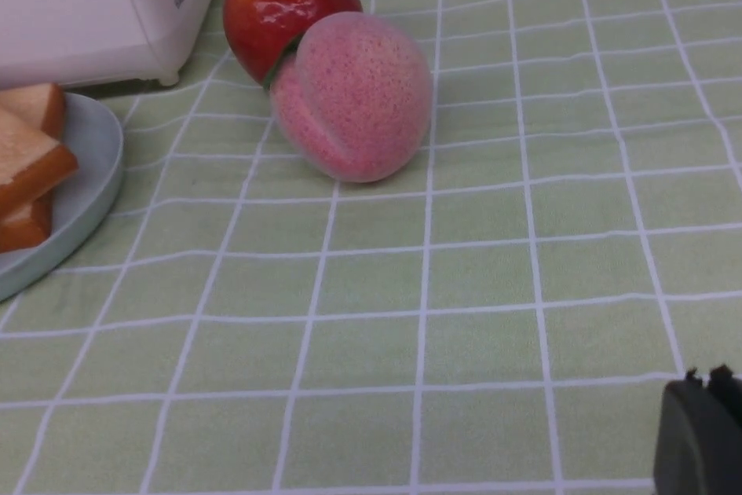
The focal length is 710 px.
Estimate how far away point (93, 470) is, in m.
0.266
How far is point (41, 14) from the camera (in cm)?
40.6
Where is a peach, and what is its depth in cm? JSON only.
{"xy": [350, 93], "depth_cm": 32.5}
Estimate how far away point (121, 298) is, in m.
0.330
